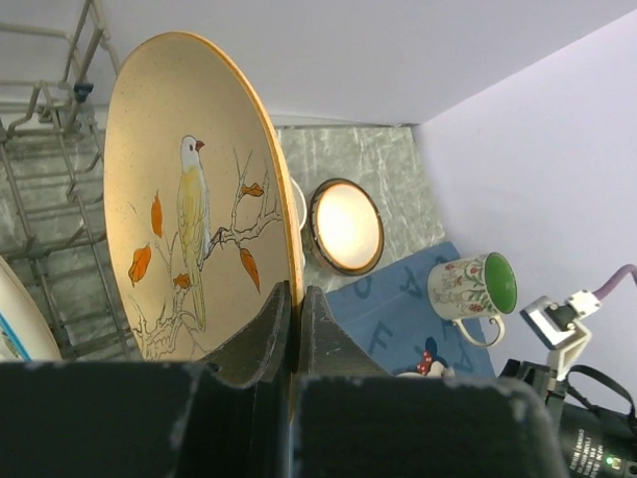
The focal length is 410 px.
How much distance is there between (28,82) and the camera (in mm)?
355

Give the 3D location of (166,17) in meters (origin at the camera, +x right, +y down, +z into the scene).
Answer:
(-0.123, -0.179, 0.329)

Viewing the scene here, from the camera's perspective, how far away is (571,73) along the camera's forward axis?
624 mm

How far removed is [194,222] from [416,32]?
385 mm

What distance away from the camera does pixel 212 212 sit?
0.19 m

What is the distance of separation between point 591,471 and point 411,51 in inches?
18.22

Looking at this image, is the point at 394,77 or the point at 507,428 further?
the point at 394,77

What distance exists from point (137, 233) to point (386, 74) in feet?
1.41

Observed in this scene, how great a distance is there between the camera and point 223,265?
0.19 m

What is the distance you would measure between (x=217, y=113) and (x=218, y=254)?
0.206ft

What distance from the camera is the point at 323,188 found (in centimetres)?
51.6

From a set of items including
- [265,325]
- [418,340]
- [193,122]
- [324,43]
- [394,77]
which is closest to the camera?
[265,325]

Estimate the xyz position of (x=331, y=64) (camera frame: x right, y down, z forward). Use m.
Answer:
(0.015, -0.207, 0.485)

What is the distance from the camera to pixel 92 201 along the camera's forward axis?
399mm

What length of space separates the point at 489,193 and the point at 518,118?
0.451 feet

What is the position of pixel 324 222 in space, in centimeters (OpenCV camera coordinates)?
(0.8, -2.0, 51.0)

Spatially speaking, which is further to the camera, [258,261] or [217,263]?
[217,263]

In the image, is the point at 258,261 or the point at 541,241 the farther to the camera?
the point at 541,241

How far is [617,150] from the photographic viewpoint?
0.60 metres

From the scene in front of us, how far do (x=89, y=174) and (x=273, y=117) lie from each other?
0.27 m

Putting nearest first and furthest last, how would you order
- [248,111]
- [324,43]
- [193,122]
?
[248,111], [193,122], [324,43]

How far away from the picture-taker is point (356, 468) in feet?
0.10

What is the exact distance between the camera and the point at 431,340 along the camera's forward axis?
0.68 meters
